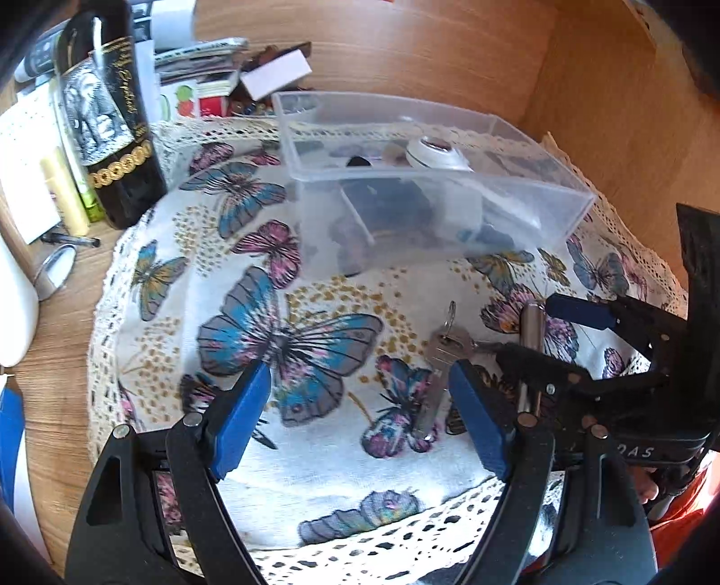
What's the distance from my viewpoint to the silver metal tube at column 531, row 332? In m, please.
About 0.147 m
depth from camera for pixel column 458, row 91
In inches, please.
About 13.7 in
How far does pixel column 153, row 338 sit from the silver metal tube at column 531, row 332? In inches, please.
About 8.5 in
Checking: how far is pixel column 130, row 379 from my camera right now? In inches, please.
About 3.9 in
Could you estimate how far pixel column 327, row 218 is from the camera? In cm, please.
About 12.5 cm
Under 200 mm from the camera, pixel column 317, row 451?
Yep
